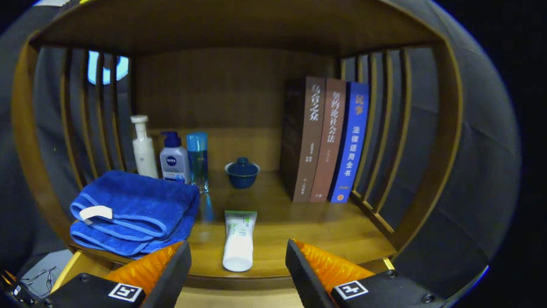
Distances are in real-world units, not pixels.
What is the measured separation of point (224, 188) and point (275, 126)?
0.698 feet

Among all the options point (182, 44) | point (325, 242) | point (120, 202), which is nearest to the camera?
point (120, 202)

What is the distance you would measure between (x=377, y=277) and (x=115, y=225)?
0.922 ft

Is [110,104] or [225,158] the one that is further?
[225,158]

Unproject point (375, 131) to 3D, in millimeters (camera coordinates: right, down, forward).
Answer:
(212, -55, 366)

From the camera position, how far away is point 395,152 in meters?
0.285

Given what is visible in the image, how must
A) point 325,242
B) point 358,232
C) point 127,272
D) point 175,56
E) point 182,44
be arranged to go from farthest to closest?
1. point 175,56
2. point 182,44
3. point 358,232
4. point 325,242
5. point 127,272

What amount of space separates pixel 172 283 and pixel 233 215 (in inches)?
9.25

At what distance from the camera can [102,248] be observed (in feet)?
0.529

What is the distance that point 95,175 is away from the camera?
0.249 metres

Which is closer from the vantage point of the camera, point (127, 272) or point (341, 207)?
point (127, 272)

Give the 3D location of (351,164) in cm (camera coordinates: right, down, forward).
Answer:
(15.3, 2.1, 36.2)

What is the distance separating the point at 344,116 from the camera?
340 mm

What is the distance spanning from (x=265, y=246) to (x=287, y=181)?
7.97 inches

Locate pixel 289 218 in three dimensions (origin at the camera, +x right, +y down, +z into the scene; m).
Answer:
(0.030, 0.127, 0.328)

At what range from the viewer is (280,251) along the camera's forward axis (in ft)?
0.802

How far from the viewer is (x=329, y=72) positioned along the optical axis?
46.7 cm

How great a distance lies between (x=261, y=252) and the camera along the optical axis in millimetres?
239

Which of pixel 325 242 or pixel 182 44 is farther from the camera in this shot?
pixel 182 44

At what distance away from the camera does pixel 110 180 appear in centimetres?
23.6

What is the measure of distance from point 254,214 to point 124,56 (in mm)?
505

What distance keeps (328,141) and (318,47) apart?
10.20 inches

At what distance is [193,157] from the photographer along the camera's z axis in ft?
1.132
